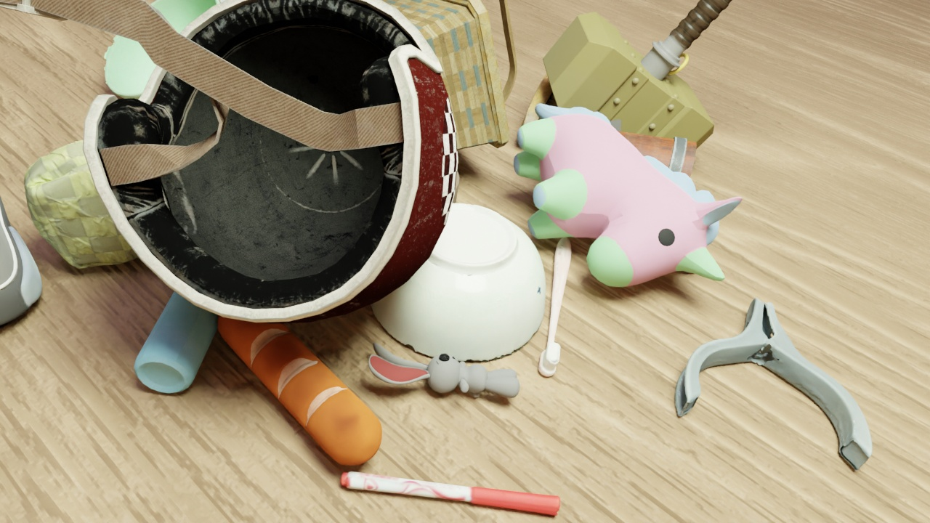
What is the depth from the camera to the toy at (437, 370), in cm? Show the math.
Opposite edges: (368, 363), (519, 384)
Actual size across the view ≈ 11.3 cm
Size in pixels = sqrt((519 - 368)^2 + (384 - 363)^2) = 152 px
Focal length ≈ 670 px
Depth = focal length * actual size / size in pixels = 670 * 11.3 / 152 = 49.8 cm
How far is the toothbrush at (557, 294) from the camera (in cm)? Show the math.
Opposite edges: (567, 238), (547, 376)
Actual size across the view ≈ 12.3 cm
Size in pixels = sqrt((567 - 547)^2 + (376 - 238)^2) = 139 px
Depth = focal length * actual size / size in pixels = 670 * 12.3 / 139 = 59.3 cm
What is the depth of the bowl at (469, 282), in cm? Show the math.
Opposite edges: (523, 229), (424, 355)
Actual size across the view ≈ 13.4 cm
Size in pixels = sqrt((523 - 424)^2 + (355 - 229)^2) = 160 px
Depth = focal length * actual size / size in pixels = 670 * 13.4 / 160 = 56.1 cm
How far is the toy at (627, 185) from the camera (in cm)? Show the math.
Opposite edges: (518, 153), (724, 278)
Actual size across the view ≈ 22.6 cm
Size in pixels = sqrt((724 - 518)^2 + (278 - 153)^2) = 241 px
Depth = focal length * actual size / size in pixels = 670 * 22.6 / 241 = 62.8 cm
